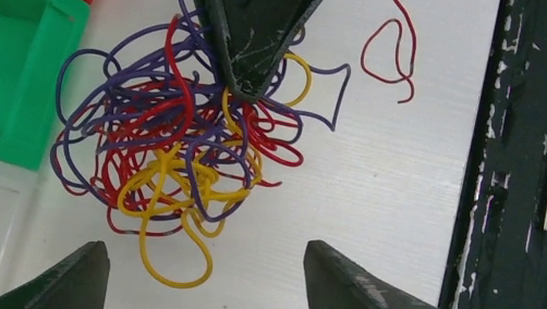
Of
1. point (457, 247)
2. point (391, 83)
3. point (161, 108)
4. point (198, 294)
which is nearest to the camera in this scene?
point (161, 108)

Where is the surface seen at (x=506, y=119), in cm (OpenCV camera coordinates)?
(15.9, -2.3, 35.2)

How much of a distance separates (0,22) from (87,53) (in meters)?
0.083

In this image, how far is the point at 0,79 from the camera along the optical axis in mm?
327

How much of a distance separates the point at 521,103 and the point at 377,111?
0.326 feet

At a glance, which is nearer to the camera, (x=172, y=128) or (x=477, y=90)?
(x=172, y=128)

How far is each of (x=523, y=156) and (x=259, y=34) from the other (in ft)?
0.823

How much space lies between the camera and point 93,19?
1.132 ft

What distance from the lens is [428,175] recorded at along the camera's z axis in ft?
1.112

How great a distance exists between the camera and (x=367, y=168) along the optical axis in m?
0.337

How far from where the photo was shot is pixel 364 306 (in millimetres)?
93

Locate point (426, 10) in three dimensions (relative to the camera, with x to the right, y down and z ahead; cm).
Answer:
(10.8, -10.4, 36.6)

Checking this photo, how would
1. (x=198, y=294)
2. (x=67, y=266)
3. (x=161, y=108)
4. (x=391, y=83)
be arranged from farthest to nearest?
(x=391, y=83) → (x=198, y=294) → (x=161, y=108) → (x=67, y=266)

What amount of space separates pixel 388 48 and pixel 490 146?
0.098m

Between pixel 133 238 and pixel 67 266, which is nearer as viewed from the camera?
pixel 67 266

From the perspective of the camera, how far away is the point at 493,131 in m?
0.349

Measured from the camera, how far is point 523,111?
35.4 cm

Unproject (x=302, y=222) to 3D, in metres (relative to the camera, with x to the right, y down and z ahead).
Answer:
(0.019, 0.047, 0.324)

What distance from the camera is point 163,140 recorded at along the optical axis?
0.531 ft

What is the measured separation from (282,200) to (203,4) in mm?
182

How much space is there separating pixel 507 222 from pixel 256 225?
6.60 inches

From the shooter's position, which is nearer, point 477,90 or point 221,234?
point 221,234

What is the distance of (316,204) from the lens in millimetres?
328
